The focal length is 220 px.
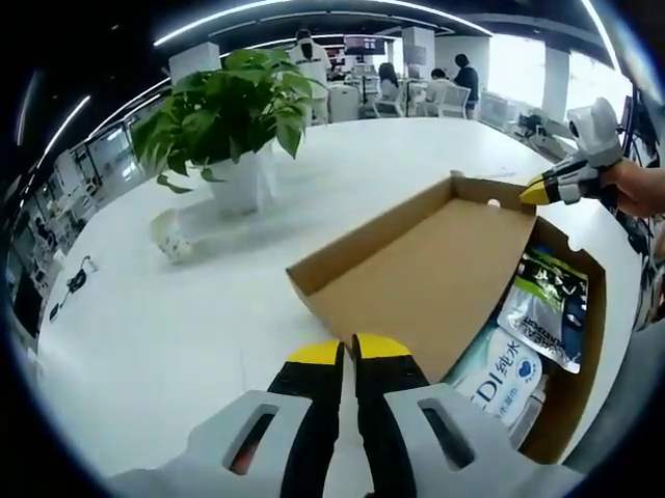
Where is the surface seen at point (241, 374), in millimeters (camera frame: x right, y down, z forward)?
(-111, 148, 193)

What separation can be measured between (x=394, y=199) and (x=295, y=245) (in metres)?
0.20

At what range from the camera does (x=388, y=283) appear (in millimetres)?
203

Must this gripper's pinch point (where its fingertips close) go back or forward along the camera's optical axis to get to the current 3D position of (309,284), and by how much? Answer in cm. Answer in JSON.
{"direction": "forward", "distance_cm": 8.5}

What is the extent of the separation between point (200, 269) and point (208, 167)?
0.17 metres

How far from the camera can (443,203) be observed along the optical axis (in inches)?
11.72

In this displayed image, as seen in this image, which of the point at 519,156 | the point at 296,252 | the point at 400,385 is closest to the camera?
the point at 400,385

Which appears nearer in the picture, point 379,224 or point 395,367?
point 395,367

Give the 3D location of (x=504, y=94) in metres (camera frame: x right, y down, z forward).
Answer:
(3.614, -3.250, 3.045)

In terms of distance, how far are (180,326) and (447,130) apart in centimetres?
104.2

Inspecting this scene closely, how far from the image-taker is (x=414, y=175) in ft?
1.54

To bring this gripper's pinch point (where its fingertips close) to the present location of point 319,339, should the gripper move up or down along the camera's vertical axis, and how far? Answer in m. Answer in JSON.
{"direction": "down", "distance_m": 0.058}

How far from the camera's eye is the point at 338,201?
1.349 feet

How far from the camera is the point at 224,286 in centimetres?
28.2

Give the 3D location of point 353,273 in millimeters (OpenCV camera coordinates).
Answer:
(12, 33, 225)

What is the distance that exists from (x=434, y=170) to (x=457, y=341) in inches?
17.95

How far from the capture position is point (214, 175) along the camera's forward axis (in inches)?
12.04

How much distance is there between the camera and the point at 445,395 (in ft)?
0.18

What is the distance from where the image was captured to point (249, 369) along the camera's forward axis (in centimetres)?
19.7

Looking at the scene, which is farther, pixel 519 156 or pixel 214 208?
pixel 519 156

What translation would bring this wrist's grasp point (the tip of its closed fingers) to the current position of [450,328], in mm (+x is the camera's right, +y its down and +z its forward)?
(85, 16, 20)

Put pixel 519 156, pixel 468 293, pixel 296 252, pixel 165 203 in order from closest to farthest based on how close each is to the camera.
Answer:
pixel 468 293 < pixel 296 252 < pixel 165 203 < pixel 519 156

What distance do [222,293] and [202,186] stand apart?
16.81 inches

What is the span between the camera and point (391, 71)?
2151 mm

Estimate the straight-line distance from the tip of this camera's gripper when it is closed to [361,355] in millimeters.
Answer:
38

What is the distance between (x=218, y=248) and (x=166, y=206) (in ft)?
1.14

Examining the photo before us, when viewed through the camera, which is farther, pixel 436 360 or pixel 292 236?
pixel 292 236
